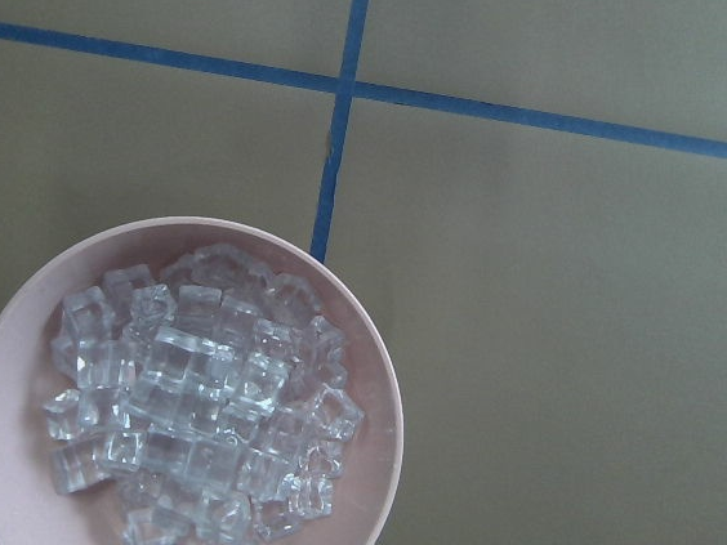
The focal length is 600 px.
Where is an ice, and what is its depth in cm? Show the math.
Location: (75, 468)
Edges: (74, 442), (85, 487)
Span in the image = sqrt((85 - 74)^2 + (487 - 442)^2) = 46 px
Real span ≈ 2.4 cm
Distance = focal length * real span / span in the image = 600 * 2.4 / 46 = 31.3 cm
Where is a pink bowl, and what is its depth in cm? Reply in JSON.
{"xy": [9, 445], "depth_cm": 29.7}
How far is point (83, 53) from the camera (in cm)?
37.2
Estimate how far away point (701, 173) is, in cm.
37.6
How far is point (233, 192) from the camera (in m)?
0.372
